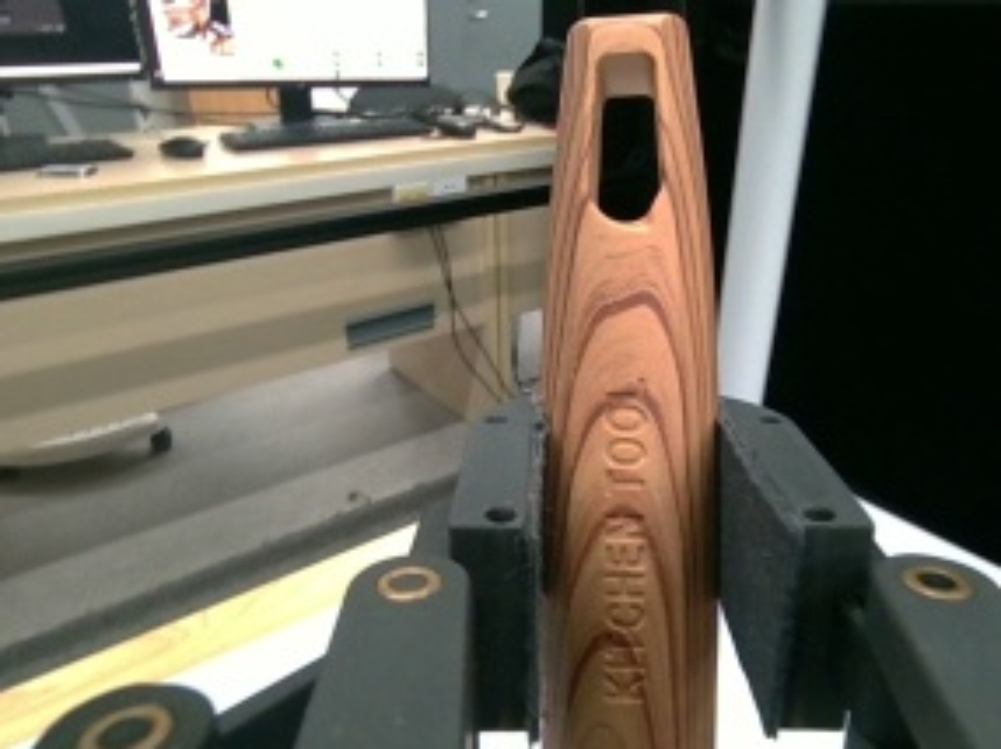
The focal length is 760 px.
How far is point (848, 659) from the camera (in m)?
0.075
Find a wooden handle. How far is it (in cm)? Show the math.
Pixel: (631, 295)
Edge pixels: (551, 427), (712, 427)
Apparent size = 712 - 551 = 161 px
Real size ≈ 2.0 cm
Depth = focal length × real size / apparent size = 760 × 2.0 / 161 = 9.4 cm
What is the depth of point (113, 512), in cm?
171.2
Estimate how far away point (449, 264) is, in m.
1.689
